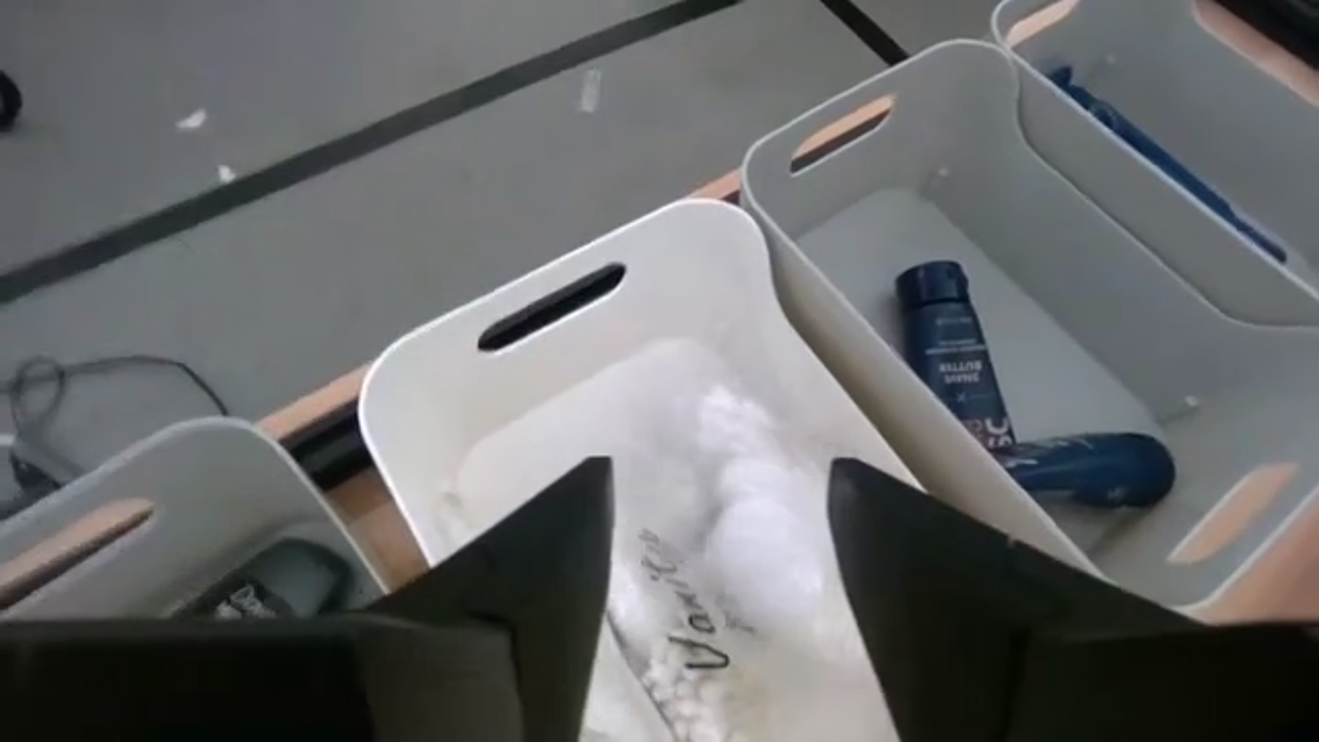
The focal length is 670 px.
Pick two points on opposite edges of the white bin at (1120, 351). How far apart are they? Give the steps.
Physical size ≈ 19.7 cm
Opposite edges: (796, 120), (1272, 543)
Size in the image = sqrt((1272 - 796)^2 + (543 - 120)^2) = 637 px
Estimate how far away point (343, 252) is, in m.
1.238
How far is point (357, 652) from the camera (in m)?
0.035
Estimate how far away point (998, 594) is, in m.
0.062
